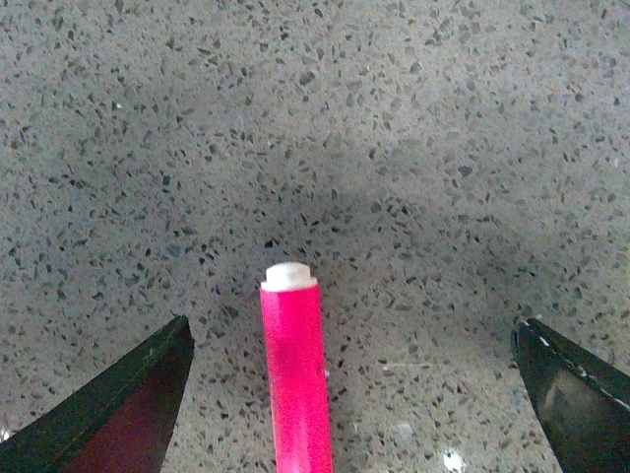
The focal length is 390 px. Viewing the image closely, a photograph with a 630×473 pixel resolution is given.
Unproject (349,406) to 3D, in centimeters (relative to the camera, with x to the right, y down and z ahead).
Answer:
(1.0, 4.7, 11.1)

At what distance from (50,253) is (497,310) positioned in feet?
0.42

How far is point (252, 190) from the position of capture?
0.363 feet

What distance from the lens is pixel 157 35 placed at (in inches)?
4.33

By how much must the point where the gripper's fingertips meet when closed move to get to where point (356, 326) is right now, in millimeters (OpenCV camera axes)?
(4, 2, 11)

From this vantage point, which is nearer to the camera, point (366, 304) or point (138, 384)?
point (138, 384)

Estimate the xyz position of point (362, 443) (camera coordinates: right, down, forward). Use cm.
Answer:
(1.4, 5.8, 11.2)

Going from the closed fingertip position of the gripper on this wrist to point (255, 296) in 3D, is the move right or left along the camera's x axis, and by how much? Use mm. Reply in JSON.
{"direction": "left", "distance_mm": 25}

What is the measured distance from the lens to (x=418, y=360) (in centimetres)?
11.1

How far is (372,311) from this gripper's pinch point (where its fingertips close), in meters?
0.01

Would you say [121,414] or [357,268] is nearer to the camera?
[121,414]

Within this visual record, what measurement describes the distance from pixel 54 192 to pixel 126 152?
24mm

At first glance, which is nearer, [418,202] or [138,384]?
[138,384]

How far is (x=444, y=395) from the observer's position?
0.11m

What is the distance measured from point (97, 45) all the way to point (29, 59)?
0.02 metres

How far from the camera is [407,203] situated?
11.1 cm

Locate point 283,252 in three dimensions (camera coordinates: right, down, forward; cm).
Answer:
(-0.9, 0.3, 11.1)

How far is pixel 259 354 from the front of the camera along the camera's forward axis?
0.11 metres

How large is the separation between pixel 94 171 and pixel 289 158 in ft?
0.18

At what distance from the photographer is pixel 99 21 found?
0.11 meters

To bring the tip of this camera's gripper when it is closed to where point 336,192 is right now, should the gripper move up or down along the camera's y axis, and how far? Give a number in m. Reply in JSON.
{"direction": "up", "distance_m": 0.036}

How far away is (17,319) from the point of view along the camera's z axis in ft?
0.37

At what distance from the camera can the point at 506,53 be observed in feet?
0.36

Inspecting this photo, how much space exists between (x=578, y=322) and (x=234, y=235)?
10.1 cm

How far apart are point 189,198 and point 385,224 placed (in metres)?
0.06
